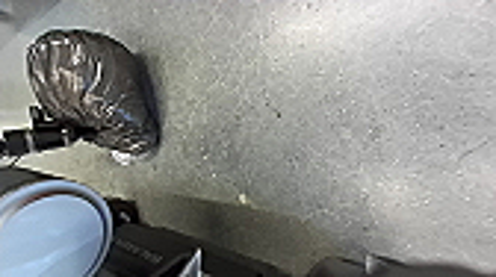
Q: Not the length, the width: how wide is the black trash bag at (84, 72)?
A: Roughly 199 millimetres.
